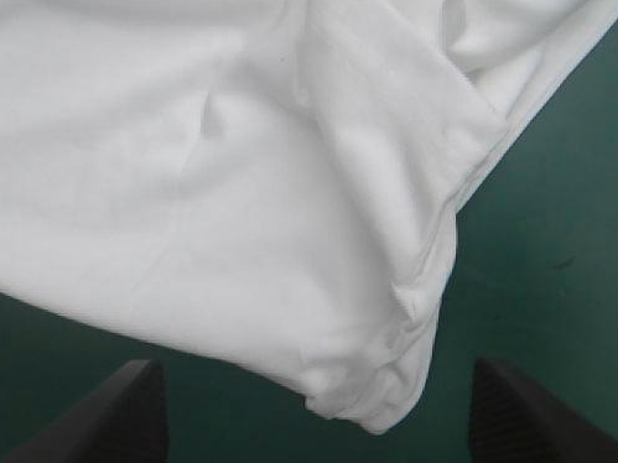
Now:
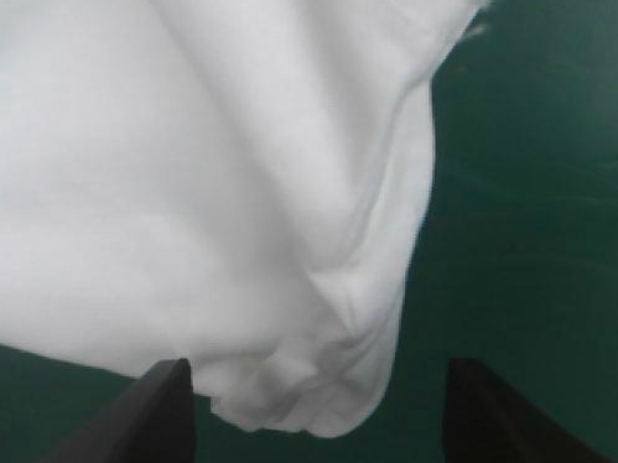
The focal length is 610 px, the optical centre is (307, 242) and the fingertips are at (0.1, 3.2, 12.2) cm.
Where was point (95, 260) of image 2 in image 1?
[255, 299]
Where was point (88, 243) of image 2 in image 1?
[251, 289]
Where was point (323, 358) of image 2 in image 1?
[395, 340]
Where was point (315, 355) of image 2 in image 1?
[389, 340]
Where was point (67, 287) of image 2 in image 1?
[235, 314]
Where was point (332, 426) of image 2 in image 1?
[385, 418]
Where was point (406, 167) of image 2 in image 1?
[443, 245]
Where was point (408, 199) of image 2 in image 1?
[443, 259]
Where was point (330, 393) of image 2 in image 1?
[390, 382]
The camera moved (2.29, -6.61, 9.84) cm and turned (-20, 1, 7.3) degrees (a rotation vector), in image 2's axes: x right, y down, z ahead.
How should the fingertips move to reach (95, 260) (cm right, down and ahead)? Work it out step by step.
Same point in image 1: (255, 299)
Lens distortion: small
Without the rotation = (255, 299) rotated by (20, -1, -7.3) degrees = (237, 90)
Disparity in y = 90 - 260 = -170 px
Pixels from centre = 90 - 242 = -152 px
Depth = (focal length · move down - pixels from centre · move ahead) / disparity = (610 · (-6.61) - (-152) · 9.84) / (-170) = (-4032.1 - (-1495.68)) / (-170) = -2536.42 / (-170) = 14.9 cm
Right of the camera = (x - centre x) · depth / focal length = (95 - 307) · 14.9 / 610 = -5.2 cm
Down from the camera = (y - centre y) · depth / focal length = (260 - 242) · 14.9 / 610 = 0.4 cm
From the fingertips = (right, down, depth) - fingertips = (-5.2, 0.4, 14.9) - (0.1, 3.2, 12.2) = (-5.3, -2.8, 2.7) cm
Between the fingers? no
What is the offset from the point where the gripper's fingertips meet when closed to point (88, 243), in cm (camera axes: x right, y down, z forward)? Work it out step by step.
Same point in image 1: (251, 289)
Lens distortion: small
Without the rotation = (251, 289) rotated by (20, -1, -7.3) degrees = (231, 80)
Disparity in y = 80 - 243 = -163 px
Pixels from centre = 80 - 242 = -162 px
Depth = (focal length · move down - pixels from centre · move ahead) / disparity = (610 · (-6.61) - (-162) · 9.84) / (-163) = (-4032.1 - (-1594.08)) / (-163) = -2438.02 / (-163) = 15.0 cm
Right of the camera = (x - centre x) · depth / focal length = (88 - 307) · 15.0 / 610 = -5.4 cm
Down from the camera = (y - centre y) · depth / focal length = (243 - 242) · 15.0 / 610 = 0.0 cm
From the fingertips = (right, down, depth) - fingertips = (-5.4, 0.0, 15.0) - (0.1, 3.2, 12.2) = (-5.5, -3.2, 2.8) cm
Between the fingers? no
